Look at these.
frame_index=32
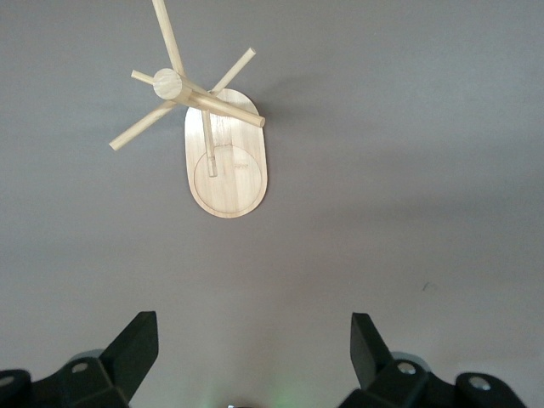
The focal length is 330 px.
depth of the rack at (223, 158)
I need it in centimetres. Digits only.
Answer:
56.6
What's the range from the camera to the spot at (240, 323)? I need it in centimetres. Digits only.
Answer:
64.8
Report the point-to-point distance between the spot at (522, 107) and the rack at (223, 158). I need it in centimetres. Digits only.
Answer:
51.7
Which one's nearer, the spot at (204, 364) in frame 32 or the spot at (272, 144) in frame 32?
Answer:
spot at (272, 144) in frame 32
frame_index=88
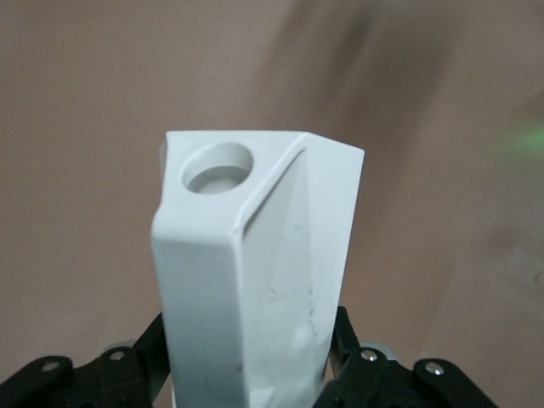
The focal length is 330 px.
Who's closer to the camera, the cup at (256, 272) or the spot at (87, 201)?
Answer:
cup at (256, 272)
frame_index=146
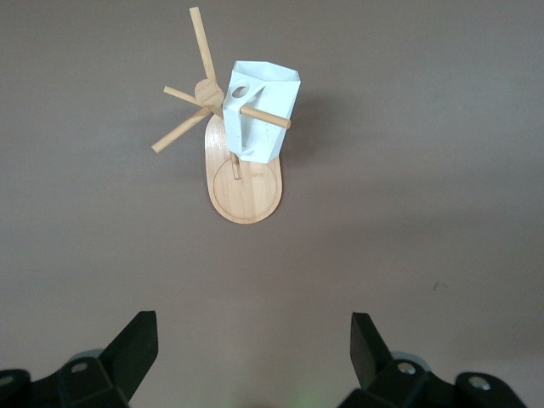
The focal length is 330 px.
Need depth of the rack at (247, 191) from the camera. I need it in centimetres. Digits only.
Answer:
61.5
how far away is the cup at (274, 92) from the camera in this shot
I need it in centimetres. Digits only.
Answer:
35.9
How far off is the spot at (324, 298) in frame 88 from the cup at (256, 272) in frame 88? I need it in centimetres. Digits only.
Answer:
4.0
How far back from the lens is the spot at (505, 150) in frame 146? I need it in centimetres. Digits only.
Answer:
61.2
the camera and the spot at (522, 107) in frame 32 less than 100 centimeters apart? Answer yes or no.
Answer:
yes
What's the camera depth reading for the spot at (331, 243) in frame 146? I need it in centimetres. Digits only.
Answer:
64.1
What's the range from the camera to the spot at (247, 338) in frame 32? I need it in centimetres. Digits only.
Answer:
65.6
